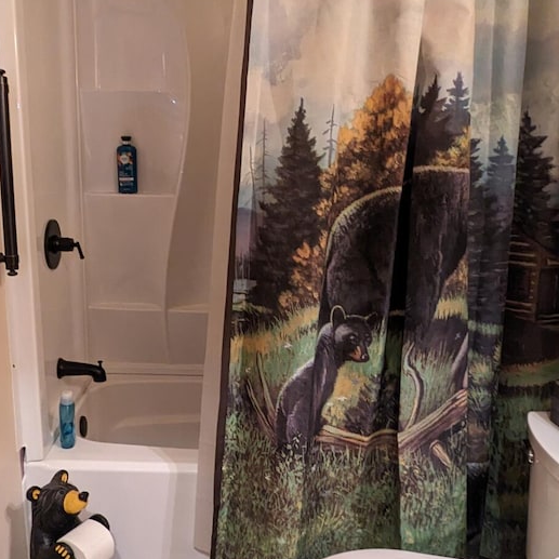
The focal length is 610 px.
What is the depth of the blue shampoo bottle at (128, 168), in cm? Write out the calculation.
Edges: (126, 134), (128, 194)
Real size ≈ 23.4 cm
Size in pixels = √((128 − 126)² + (194 − 134)²) = 60 px
Distance = focal length × real size ÷ size in pixels = 610 × 23.4 ÷ 60 = 237.9 cm
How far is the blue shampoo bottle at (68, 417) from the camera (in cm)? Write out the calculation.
Edges: (66, 391), (67, 449)
Real size ≈ 16.8 cm
Size in pixels = √((67 − 66)² + (449 − 391)²) = 58 px
Distance = focal length × real size ÷ size in pixels = 610 × 16.8 ÷ 58 = 176.7 cm
